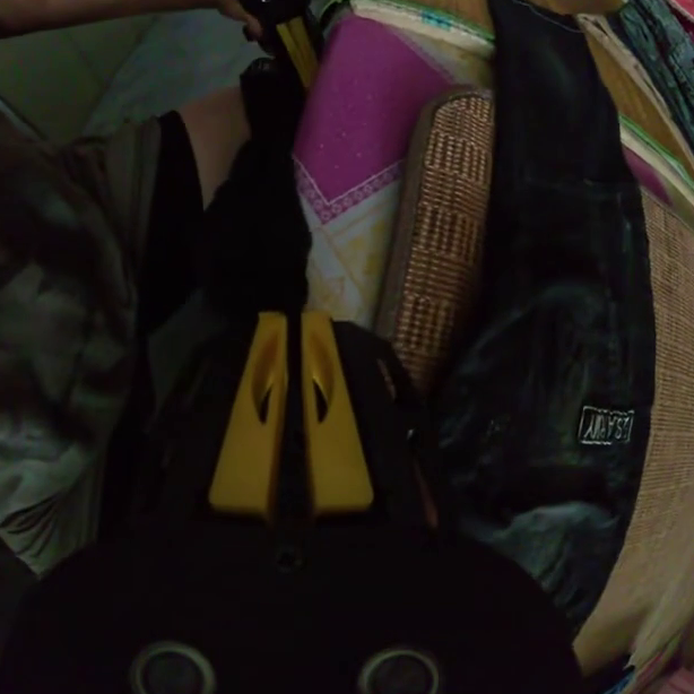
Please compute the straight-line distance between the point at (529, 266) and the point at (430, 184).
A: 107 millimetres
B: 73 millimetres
A
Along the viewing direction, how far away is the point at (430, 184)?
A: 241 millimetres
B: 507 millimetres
A
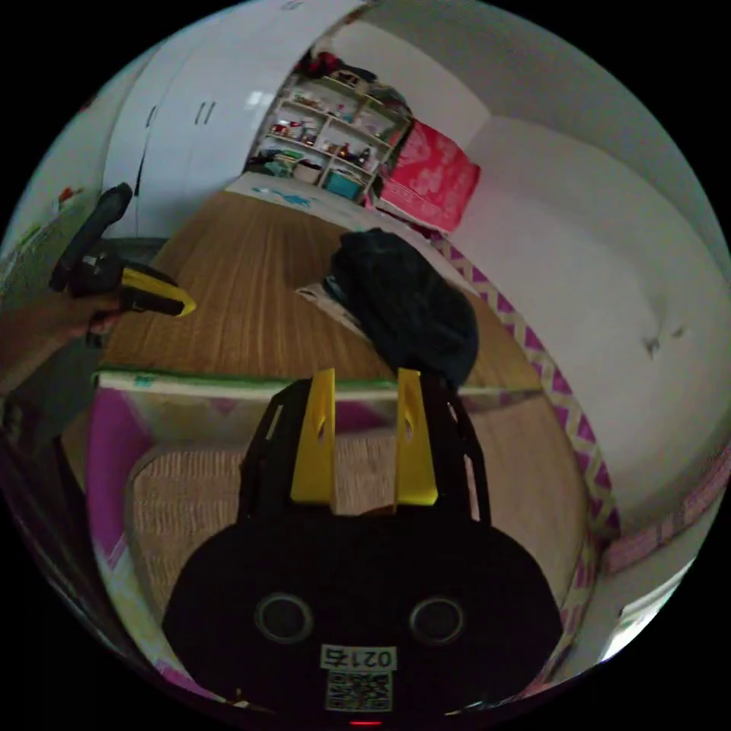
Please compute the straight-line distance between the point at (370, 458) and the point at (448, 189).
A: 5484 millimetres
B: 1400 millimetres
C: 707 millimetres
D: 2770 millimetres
D
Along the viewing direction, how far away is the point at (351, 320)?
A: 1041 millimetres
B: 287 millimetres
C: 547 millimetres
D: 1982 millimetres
C
